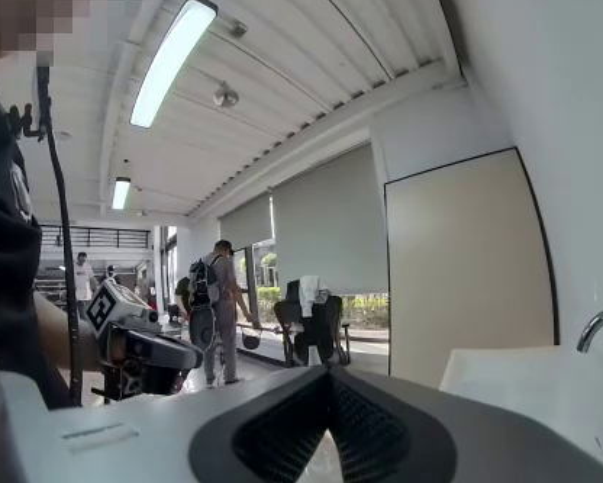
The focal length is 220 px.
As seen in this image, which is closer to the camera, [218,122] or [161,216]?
[218,122]

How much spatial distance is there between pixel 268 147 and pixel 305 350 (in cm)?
256.5

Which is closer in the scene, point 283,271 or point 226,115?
point 226,115

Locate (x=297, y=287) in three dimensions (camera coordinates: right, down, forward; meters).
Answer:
(-0.032, 0.356, 1.660)

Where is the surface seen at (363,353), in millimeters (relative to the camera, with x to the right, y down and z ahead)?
(589, 1106, 1934)

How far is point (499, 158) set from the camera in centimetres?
95.6

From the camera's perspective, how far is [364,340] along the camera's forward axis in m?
2.228

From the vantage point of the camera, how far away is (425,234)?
1205 millimetres

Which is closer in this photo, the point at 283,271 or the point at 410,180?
the point at 410,180

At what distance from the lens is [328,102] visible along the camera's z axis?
214.6 centimetres

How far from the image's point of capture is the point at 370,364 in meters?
1.870

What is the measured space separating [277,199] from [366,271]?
1.774 m

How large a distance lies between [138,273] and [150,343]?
5874 mm

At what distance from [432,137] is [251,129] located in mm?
2000

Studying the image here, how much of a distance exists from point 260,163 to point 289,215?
899 millimetres

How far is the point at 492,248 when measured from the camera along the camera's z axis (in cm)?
90.0

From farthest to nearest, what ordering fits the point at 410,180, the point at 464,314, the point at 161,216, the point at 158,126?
the point at 161,216 → the point at 158,126 → the point at 410,180 → the point at 464,314

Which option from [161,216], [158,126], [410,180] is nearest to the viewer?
[410,180]

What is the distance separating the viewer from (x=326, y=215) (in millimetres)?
2624

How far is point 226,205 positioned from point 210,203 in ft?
1.312

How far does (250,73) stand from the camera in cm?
171.1

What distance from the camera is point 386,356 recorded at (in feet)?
5.795

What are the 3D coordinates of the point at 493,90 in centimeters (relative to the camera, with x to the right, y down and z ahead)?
(119.3, -102.3, 94.4)
